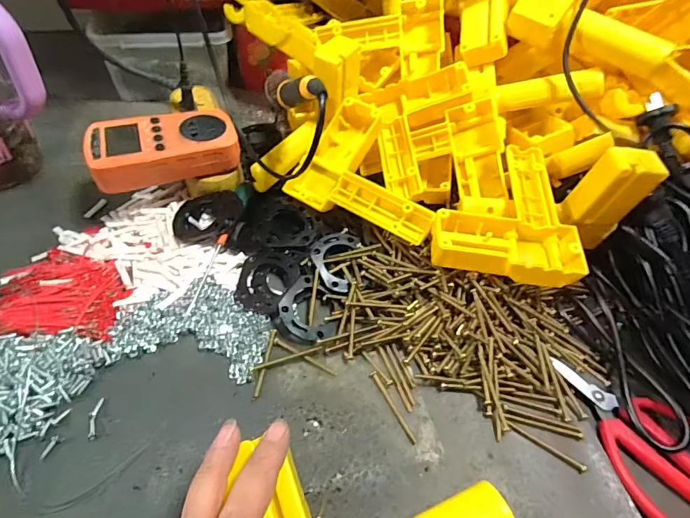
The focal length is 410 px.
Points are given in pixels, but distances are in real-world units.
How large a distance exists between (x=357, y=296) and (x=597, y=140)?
0.876ft

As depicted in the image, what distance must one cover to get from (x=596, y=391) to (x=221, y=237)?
13.09 inches

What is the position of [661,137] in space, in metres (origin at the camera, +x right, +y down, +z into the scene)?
(0.297, -0.114, 0.394)

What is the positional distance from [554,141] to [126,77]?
19.93 inches

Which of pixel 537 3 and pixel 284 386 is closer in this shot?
pixel 284 386

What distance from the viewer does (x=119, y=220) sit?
389mm

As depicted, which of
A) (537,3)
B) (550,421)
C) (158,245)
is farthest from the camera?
(537,3)

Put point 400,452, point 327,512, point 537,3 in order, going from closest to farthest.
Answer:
point 327,512 < point 400,452 < point 537,3

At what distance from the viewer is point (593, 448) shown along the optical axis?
30.0cm

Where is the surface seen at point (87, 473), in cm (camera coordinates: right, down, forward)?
(-16.2, 13.5, 25.7)

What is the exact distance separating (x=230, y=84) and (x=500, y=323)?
18.61 inches

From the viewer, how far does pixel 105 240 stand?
0.367 m

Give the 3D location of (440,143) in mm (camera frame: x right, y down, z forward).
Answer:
(99, -120, 428)

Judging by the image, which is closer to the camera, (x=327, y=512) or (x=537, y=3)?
(x=327, y=512)

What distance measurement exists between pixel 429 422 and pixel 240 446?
0.140 metres

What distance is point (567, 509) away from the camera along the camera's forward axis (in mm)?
279

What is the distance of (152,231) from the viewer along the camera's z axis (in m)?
0.379

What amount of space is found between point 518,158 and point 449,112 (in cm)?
8.3

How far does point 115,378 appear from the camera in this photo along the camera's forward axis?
0.980 ft

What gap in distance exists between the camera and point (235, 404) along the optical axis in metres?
0.294

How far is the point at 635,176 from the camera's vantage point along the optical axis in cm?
33.0

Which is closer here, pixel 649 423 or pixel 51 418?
pixel 51 418

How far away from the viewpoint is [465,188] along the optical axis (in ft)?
1.368
